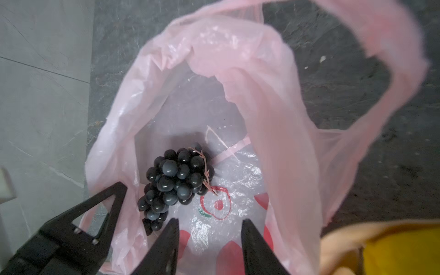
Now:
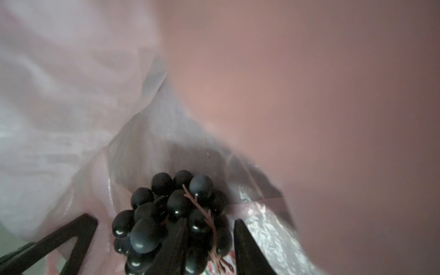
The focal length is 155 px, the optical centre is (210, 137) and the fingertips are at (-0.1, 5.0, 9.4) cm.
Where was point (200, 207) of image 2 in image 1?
[199, 152]
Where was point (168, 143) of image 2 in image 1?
[169, 136]
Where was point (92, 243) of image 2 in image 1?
[125, 198]
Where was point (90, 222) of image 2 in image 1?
[123, 186]
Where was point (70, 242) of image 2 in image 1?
[111, 198]
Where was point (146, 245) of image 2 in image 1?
[172, 170]
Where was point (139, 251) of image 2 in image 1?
[168, 175]
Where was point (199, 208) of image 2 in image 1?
[199, 153]
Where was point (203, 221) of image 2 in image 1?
[199, 162]
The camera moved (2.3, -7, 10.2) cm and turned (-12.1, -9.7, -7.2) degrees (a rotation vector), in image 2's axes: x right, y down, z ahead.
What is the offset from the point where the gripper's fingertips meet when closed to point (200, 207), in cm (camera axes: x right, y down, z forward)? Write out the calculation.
In image 1: (199, 152)
Lens distortion: small
With the camera's turn undone = (199, 152) rotated by (12.1, 9.7, 7.2) degrees = (226, 119)
Shift in y = 119 - 207 = -88 px
Pixels from centre = 119 - 137 = -18 px
Depth = (focal length · move down - pixels from centre · move ahead) / shift = (155 · (-7) - (-18) · 10.2) / (-88) = (-1085 - (-183.6)) / (-88) = -901.4 / (-88) = 10.2 cm
Right of the camera ≈ -0.7 cm
Down from the camera ≈ 4.4 cm
Offset = (right, down, depth) - fingertips = (-0.7, 4.4, 10.2) - (-0.1, 5.0, 9.4) = (-0.6, -0.6, 0.8) cm
Between the fingers? maybe
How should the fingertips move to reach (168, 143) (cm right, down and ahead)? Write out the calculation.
In image 1: (169, 136)
Lens distortion: small
With the camera's turn undone = (169, 136) rotated by (12.1, 9.7, 7.2) degrees = (198, 100)
Shift in y = 100 - 143 = -43 px
Pixels from centre = 100 - 137 = -37 px
Depth = (focal length · move down - pixels from centre · move ahead) / shift = (155 · (-7) - (-37) · 10.2) / (-43) = (-1085 - (-377.4)) / (-43) = -707.6 / (-43) = 16.5 cm
Right of the camera = (x - centre x) · depth / focal length = (168 - 210) · 16.5 / 155 = -4.5 cm
Down from the camera = (y - centre y) · depth / focal length = (143 - 137) · 16.5 / 155 = 0.6 cm
Offset = (right, down, depth) - fingertips = (-4.5, 0.6, 16.5) - (-0.1, 5.0, 9.4) = (-4.4, -4.4, 7.1) cm
Between the fingers? no
